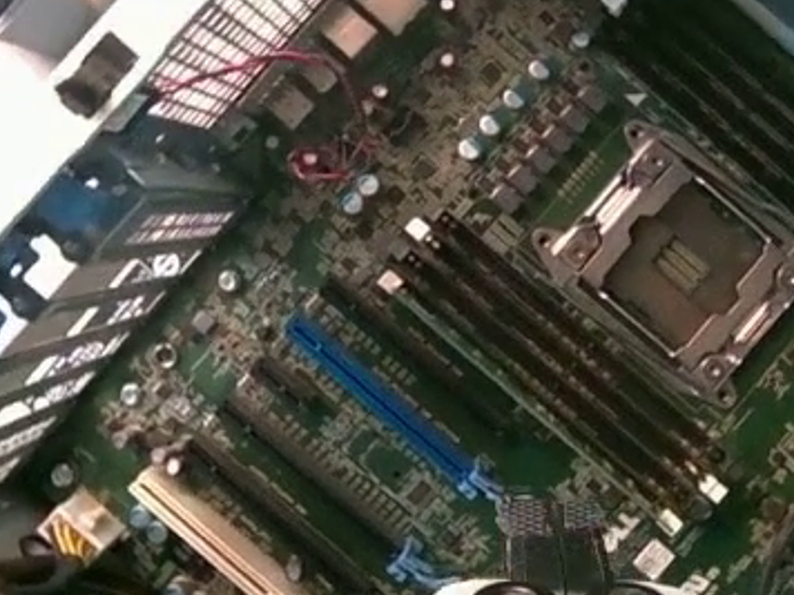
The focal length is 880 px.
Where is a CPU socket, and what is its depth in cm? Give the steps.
Position in the image: (699, 268)
Edge pixels: (600, 191), (771, 328)
Span in the image = √((771 − 600)² + (328 − 191)²) = 219 px
Physical span ≈ 8.6 cm
Depth = focal length × physical span / span in the image = 880 × 8.6 / 219 = 34.6 cm
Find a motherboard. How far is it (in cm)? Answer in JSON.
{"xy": [569, 248], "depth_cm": 34.4}
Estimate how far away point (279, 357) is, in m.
0.35
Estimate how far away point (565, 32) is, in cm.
35.2
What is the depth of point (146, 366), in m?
0.35
